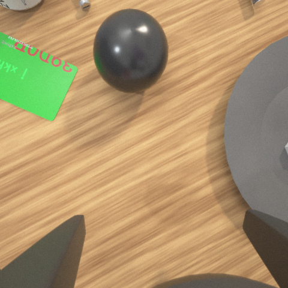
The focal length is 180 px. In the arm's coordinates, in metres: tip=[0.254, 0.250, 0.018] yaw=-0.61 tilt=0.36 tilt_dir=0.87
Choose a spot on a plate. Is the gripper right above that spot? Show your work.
Plate: pixel (269, 122)
Where the gripper would land: (151, 198)
Gap right in the picture ≈ 0.113 m
Gap up in the picture ≈ 0.068 m
Picture right, in the arm's axes = (cos(yaw), sin(yaw)) = (cos(-0.61), sin(-0.61)) = (0.820, -0.573)
Picture up, in the arm's axes = (-sin(yaw), cos(yaw)) = (0.573, 0.820)
Move = gap right × picture right + gap up × picture up = 0.113 × (0.820, -0.573) + 0.068 × (0.573, 0.820) = (0.132, -0.009) m
Goal = tip + move = (0.254, 0.250) + (0.132, -0.009) = (0.386, 0.241) m
Distance to move = √(0.132² + (-0.009)²) = 0.132 m
Lined up (within 0.02 m)? 0.132 ≥ 0.02, so no
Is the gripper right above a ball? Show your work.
Ball: pixel (130, 50)
Where the gripper would land: (151, 198)
Gap right in the picture ≈ -0.020 m
Gap up in the picture ≈ 0.105 m
Picture right, in the arm's axes = (cos(yaw), sin(yaw)) = (cos(-0.61), sin(-0.61)) = (0.820, -0.573)
Picture up, in the arm's axes = (-sin(yaw), cos(yaw)) = (0.573, 0.820)
Move = gap right × picture right + gap up × picture up = -0.020 × (0.820, -0.573) + 0.105 × (0.573, 0.820) = (0.044, 0.098) m
Goal = tip + move = (0.254, 0.250) + (0.044, 0.098) = (0.298, 0.348) m
Distance to move = √(0.044² + 0.098²) = 0.107 m
Lined up (within 0.02 m)? 0.107 ≥ 0.02, so no
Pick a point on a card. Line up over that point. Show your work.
Card: pixel (19, 74)
Where the gripper would land: (151, 198)
Gap right in the picture ≈ -0.115 m
Gap up in the picture ≈ 0.111 m
Picture right, in the arm's axes = (cos(yaw), sin(yaw)) = (cos(-0.61), sin(-0.61)) = (0.820, -0.573)
Picture up, in the arm's axes = (-sin(yaw), cos(yaw)) = (0.573, 0.820)
Move = gap right × picture right + gap up × picture up = -0.115 × (0.820, -0.573) + 0.111 × (0.573, 0.820) = (-0.031, 0.157) m
Goal = tip + move = (0.254, 0.250) + (-0.031, 0.157) = (0.223, 0.407) m
Distance to move = √((-0.031)² + 0.157²) = 0.160 m
Lined up before moving (within 0.02 m)? 0.160 ≥ 0.02, so no
